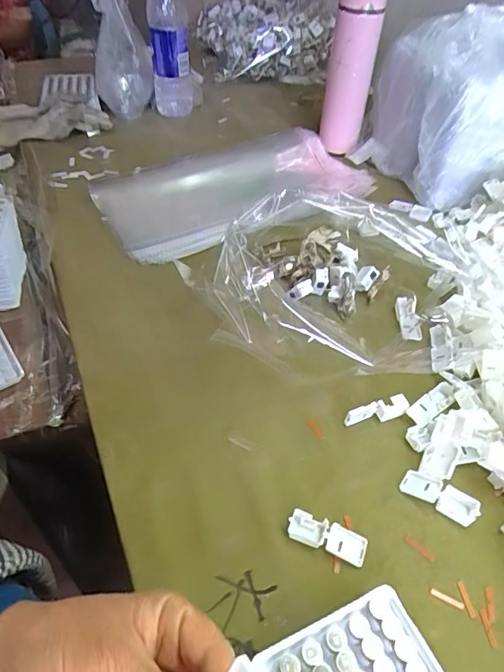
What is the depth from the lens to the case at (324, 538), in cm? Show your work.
Edge pixels: (287, 520), (365, 554)
True span parallel to the image plane: about 5.9 cm
Span in the image = sqrt((365 - 287)^2 + (554 - 520)^2) = 85 px
Focal length: about 480 px
Distance = focal length * true span / span in the image = 480 * 5.9 / 85 = 33.3 cm
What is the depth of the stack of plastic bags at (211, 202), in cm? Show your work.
Edge pixels: (115, 237), (364, 172)
True span parallel to the image plane: about 34.8 cm
Span in the image = sqrt((364 - 115)^2 + (237 - 172)^2) = 257 px
Distance = focal length * true span / span in the image = 480 * 34.8 / 257 = 65.0 cm
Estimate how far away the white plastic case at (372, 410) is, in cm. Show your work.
Edge pixels: (344, 422), (409, 403)
True span parallel to the image plane: about 5.8 cm
Span in the image = sqrt((409 - 344)^2 + (422 - 403)^2) = 68 px
Distance = focal length * true span / span in the image = 480 * 5.8 / 68 = 40.9 cm
